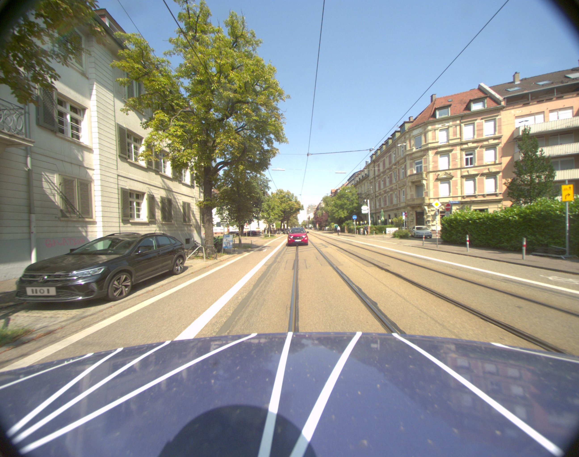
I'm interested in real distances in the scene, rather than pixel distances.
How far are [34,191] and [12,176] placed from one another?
2.21 feet

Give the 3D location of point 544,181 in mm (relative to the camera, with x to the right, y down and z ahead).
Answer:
(24679, -4793, 19731)

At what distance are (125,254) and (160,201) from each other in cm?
976

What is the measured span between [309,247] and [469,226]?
1099 centimetres

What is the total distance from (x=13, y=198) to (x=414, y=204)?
3487cm

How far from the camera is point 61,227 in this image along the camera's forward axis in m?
8.09

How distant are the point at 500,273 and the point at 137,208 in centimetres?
1750

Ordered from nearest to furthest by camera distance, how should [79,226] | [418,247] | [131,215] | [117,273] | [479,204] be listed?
[117,273], [79,226], [131,215], [418,247], [479,204]

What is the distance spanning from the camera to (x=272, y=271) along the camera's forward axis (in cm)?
777

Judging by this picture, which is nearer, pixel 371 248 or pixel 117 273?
pixel 117 273

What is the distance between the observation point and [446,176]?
27179 millimetres

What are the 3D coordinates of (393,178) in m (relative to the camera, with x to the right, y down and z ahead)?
(17.99, -9.24, 35.68)

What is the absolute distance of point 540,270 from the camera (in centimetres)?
725

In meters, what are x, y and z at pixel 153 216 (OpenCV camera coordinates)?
(-8.61, -0.92, 12.75)

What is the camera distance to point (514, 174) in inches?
826

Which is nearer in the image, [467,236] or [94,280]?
[94,280]

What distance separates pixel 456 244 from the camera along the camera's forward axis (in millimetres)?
13926

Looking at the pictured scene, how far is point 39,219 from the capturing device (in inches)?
290

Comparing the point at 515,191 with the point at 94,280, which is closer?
the point at 94,280

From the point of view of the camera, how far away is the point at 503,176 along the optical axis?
2505 centimetres

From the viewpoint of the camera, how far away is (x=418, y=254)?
40.4 ft

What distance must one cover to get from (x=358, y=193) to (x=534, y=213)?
49.1 metres

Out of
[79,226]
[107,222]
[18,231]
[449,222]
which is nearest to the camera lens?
[18,231]
